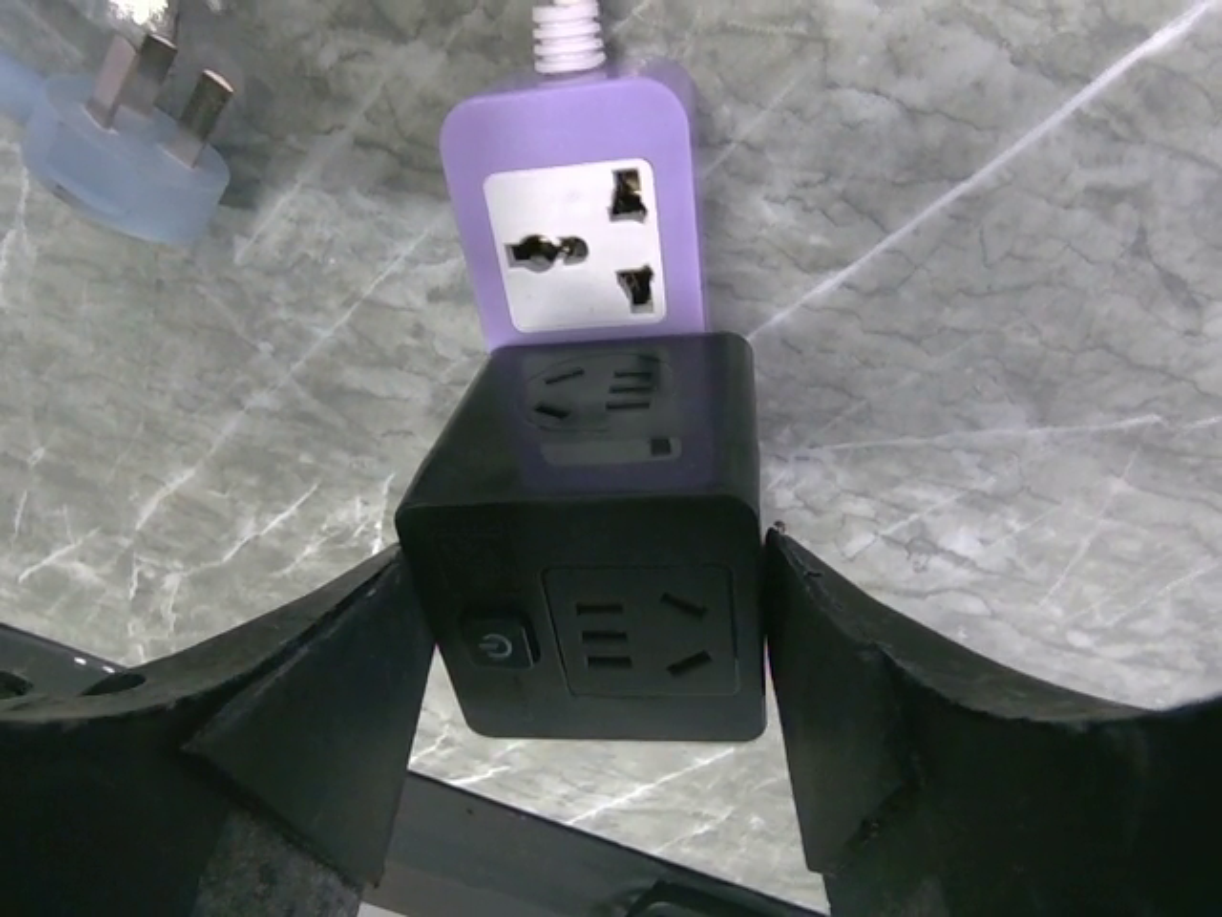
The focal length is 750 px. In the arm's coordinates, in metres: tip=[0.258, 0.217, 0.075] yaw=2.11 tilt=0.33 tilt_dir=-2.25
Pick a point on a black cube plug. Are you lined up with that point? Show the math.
Black cube plug: pixel (611, 640)
Going straight down, the gripper lands at: (598, 547)
Gap right in the picture ~ 0.007 m
Gap up in the picture ~ -0.001 m
Picture right, in the arm's axes = (cos(yaw), sin(yaw)) = (cos(2.11), sin(2.11)) = (-0.513, 0.858)
Picture up, in the arm's axes = (-sin(yaw), cos(yaw)) = (-0.858, -0.513)
Move = gap right * picture right + gap up * picture up = 0.007 * (-0.513, 0.858) + (-0.001) * (-0.858, -0.513) = (-0.003, 0.007) m
New position = tip + move = (0.258, 0.217) + (-0.003, 0.007) = (0.255, 0.224) m
Length of the move = sqrt((-0.003)**2 + 0.007**2) = 0.008 m
Lined up (within 0.02 m)? 0.008 < 0.02, so yes
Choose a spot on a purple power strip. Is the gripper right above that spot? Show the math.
Purple power strip: pixel (573, 172)
Going straight down, the gripper lands at: (598, 547)
Gap right in the picture ~ -0.008 m
Gap up in the picture ~ 0.064 m
Picture right, in the arm's axes = (cos(yaw), sin(yaw)) = (cos(2.11), sin(2.11)) = (-0.513, 0.858)
Picture up, in the arm's axes = (-sin(yaw), cos(yaw)) = (-0.858, -0.513)
Move = gap right * picture right + gap up * picture up = -0.008 * (-0.513, 0.858) + 0.064 * (-0.858, -0.513) = (-0.051, -0.040) m
New position = tip + move = (0.258, 0.217) + (-0.051, -0.040) = (0.207, 0.177) m
Length of the move = sqrt((-0.051)**2 + (-0.040)**2) = 0.065 m
Lined up (within 0.02 m)? 0.065 >= 0.02, so no
